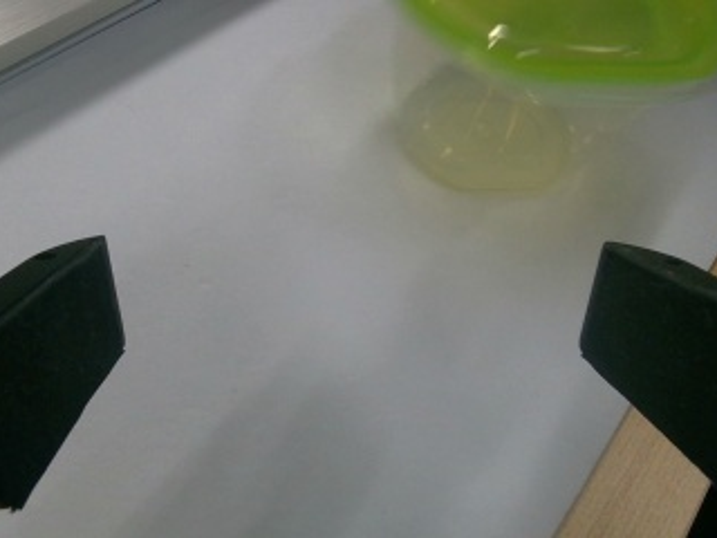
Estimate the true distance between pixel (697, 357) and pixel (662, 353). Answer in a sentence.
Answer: The 3D distance between pixel (697, 357) and pixel (662, 353) comes to 7mm.
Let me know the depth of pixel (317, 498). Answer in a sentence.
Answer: The camera is separated from pixel (317, 498) by 128mm.
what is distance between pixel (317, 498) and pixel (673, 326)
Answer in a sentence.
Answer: A string stretched from pixel (317, 498) to pixel (673, 326) would measure 93mm.
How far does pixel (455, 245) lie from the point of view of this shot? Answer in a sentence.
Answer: The range from the camera to pixel (455, 245) is 176mm.
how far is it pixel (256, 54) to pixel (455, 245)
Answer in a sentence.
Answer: The estimated distance from pixel (455, 245) to pixel (256, 54) is 133mm.
